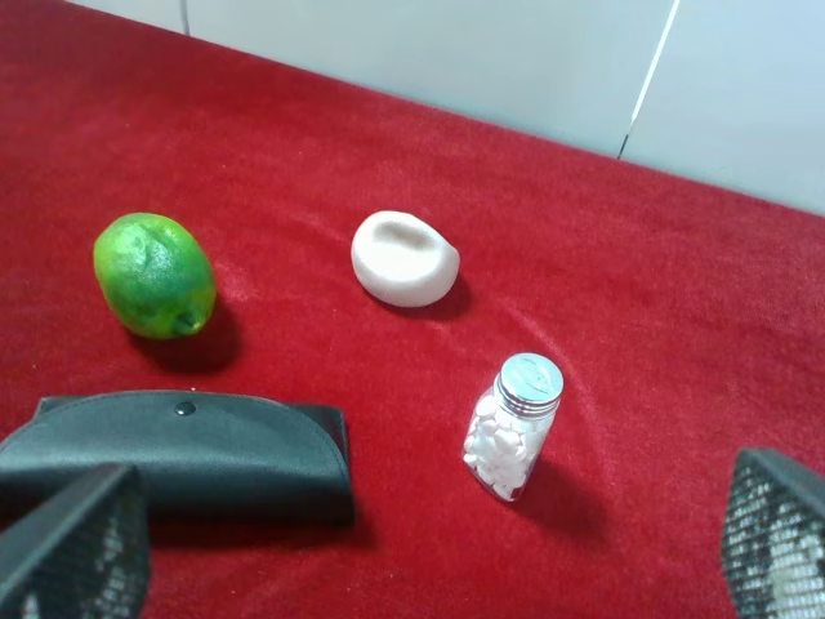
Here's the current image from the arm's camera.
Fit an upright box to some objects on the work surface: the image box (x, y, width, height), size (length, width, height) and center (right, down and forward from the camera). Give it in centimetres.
1. small glass jar: [463, 353, 100, 149]; [3.6, 3.2, 8.4]; [5.2, 6.5, 40.5] cm
2. white stone: [472, 436, 28, 26]; [1.5, 0.4, 3.7]; [3.7, 8.2, 42.0] cm
3. green lime: [94, 213, 123, 126]; [6.9, 5.3, 6.4]; [-14.8, -0.9, 45.6] cm
4. white stone: [351, 210, 109, 97]; [6.8, 3.7, 4.7]; [-0.7, -2.7, 50.6] cm

